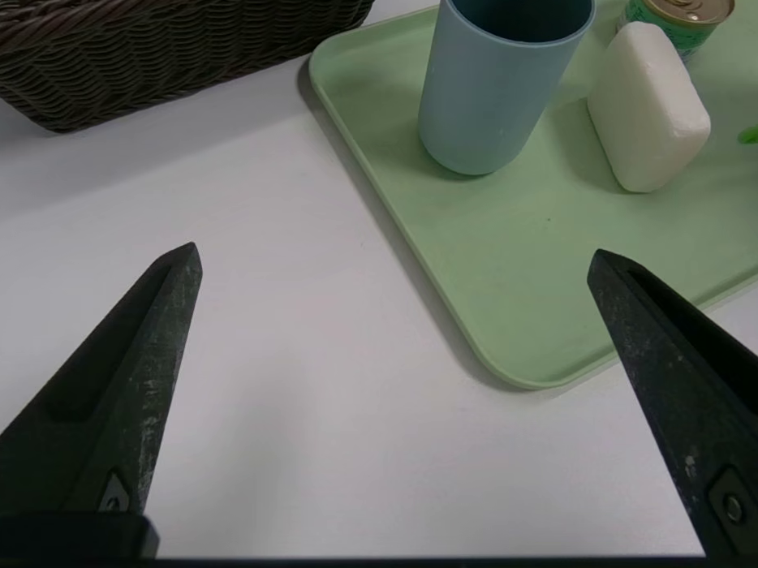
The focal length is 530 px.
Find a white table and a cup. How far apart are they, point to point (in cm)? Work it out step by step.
White table: at (288, 389), depth ≈ 26.1 cm
Cup: at (496, 81), depth ≈ 24.7 cm
Gap in the image plane ≈ 17.9 cm
Depth gap = 26.1 - 24.7 = 1.4 cm
Distance = √(gap in the image plane² + depth gap²) = √(17.9² + 1.4²) = 18.0 cm
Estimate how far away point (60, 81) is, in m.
0.28
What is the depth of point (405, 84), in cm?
35.4
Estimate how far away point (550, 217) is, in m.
0.31
